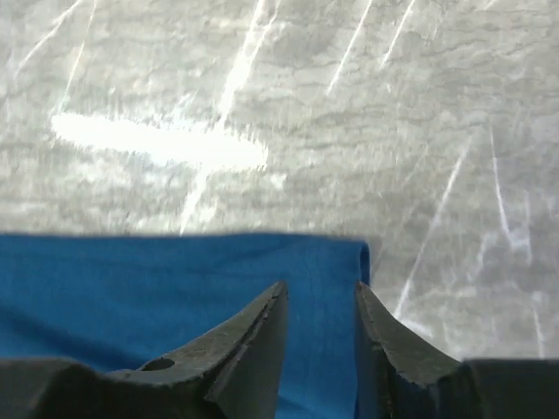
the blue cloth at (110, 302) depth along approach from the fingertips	1.2 in
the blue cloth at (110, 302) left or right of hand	left
